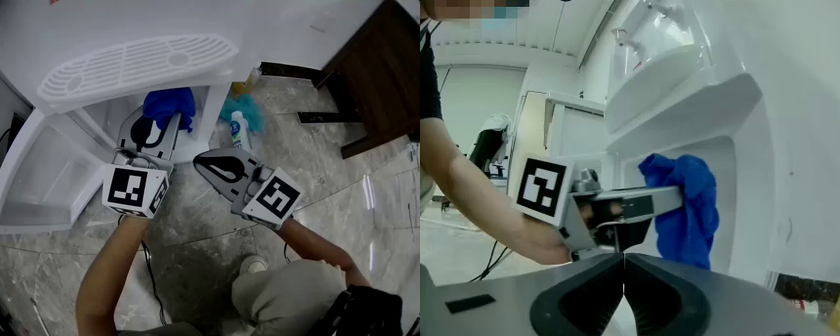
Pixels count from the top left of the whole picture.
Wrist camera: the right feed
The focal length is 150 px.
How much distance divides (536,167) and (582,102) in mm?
771

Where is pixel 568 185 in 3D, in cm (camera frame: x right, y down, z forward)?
(-5.9, 1.6, 13.1)

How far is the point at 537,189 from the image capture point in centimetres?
13.1

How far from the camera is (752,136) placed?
115mm

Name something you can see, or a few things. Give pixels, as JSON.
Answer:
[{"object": "blue cloth", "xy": [689, 206]}]

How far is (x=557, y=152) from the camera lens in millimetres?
715

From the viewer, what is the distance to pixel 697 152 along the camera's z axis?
0.189 m

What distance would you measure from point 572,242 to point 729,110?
0.206m

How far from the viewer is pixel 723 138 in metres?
0.147

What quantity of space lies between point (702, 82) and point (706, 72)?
0.034ft

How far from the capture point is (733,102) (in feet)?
0.390

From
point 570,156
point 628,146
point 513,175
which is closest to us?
point 628,146

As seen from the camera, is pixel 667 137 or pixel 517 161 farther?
pixel 517 161

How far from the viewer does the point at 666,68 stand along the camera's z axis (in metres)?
0.141

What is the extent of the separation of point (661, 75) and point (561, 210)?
6.81 inches

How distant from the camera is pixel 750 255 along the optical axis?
9.9 centimetres

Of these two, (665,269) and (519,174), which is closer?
(665,269)

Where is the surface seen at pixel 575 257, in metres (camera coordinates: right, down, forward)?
(-0.059, 0.097, 0.137)
